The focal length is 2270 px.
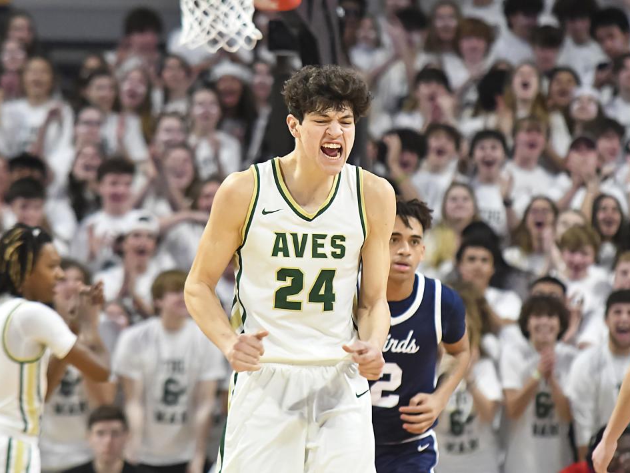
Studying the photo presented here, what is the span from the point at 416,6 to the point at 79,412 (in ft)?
29.7

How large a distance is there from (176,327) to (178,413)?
68cm

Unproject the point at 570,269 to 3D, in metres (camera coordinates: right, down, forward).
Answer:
(1.85, 0.24, 16.47)

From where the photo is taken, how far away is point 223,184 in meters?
8.66

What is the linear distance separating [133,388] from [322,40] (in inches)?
147

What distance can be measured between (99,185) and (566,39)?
6.03m

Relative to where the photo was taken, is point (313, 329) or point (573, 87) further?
point (573, 87)

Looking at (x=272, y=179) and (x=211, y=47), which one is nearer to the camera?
(x=272, y=179)

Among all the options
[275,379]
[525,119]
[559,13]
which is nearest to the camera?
[275,379]

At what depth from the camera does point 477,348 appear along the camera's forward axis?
14523 millimetres

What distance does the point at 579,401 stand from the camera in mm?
14477

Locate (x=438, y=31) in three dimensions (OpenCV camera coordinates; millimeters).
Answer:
(1198, -1988, 22049)

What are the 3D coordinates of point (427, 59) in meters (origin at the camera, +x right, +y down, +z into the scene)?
(1.08, -1.71, 21.92)

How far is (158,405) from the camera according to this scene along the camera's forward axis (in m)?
15.0

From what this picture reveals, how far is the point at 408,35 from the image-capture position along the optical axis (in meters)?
22.4

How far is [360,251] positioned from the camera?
8.84 metres

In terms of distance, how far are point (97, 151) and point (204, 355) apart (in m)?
4.19

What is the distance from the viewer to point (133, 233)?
16729 millimetres

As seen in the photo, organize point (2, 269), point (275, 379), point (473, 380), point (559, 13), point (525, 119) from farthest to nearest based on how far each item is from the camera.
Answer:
point (559, 13) → point (525, 119) → point (473, 380) → point (2, 269) → point (275, 379)

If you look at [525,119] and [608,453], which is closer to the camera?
[608,453]

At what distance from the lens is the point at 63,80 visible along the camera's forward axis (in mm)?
24627

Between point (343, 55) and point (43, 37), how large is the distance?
13760mm

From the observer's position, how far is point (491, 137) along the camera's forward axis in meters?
18.6
